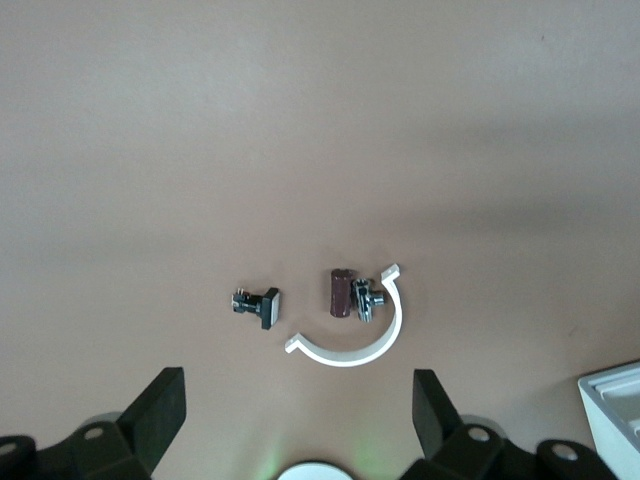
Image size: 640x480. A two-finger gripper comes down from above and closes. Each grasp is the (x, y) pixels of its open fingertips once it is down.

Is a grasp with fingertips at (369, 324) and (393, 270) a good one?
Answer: No

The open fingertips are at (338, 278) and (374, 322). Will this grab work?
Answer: No

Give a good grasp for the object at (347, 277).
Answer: [[324, 286], [380, 309]]

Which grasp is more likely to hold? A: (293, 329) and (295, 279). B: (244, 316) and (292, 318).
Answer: B

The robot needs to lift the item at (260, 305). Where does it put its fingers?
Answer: [[256, 321], [277, 285]]

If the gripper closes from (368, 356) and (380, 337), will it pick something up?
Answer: No

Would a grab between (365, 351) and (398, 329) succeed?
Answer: No

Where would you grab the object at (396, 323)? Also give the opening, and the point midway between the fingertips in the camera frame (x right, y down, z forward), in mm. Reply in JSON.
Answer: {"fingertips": [[371, 325], [391, 355]], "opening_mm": 60, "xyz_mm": [84, 139, 557]}

